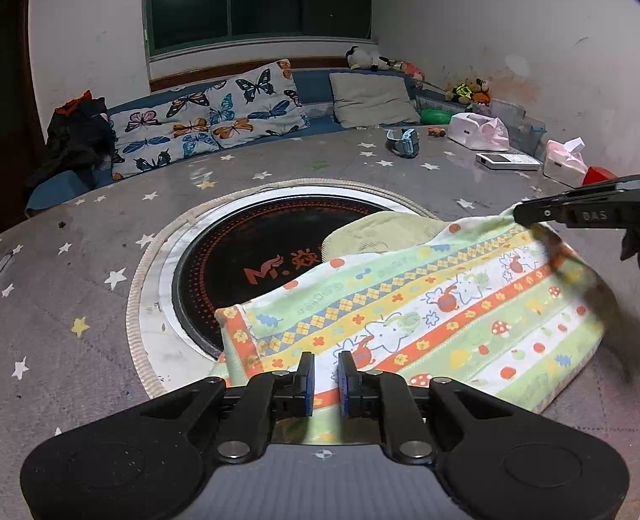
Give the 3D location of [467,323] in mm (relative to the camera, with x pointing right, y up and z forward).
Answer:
(91, -38, 174)

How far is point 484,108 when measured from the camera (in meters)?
1.576

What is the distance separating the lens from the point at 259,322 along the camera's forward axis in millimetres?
184

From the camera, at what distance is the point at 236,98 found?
161.8 cm

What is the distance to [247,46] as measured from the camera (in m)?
2.028

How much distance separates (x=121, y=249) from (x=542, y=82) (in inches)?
86.28

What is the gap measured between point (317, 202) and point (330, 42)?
8.865ft

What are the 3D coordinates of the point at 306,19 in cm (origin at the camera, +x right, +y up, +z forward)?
(-13.2, 223.9, 224.9)

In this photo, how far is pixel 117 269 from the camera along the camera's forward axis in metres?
0.256

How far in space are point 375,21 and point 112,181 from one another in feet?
9.085

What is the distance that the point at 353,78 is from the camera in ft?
6.190

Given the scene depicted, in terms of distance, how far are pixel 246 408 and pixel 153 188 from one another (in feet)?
1.394

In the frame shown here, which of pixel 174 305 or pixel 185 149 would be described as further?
pixel 185 149

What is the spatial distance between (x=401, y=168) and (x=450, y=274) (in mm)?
267

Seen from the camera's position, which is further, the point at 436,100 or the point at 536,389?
the point at 436,100

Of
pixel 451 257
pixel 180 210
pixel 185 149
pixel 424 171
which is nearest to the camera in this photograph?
pixel 451 257

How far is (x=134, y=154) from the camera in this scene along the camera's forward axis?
1.389 metres

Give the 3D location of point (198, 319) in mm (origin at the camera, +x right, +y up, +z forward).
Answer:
(-90, -43, 214)

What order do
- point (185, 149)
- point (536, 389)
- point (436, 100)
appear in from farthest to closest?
point (436, 100) → point (185, 149) → point (536, 389)

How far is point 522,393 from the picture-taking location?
13.2cm

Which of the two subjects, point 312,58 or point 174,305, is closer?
point 174,305

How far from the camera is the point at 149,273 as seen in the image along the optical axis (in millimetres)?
251

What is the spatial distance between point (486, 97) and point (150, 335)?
89.48 inches
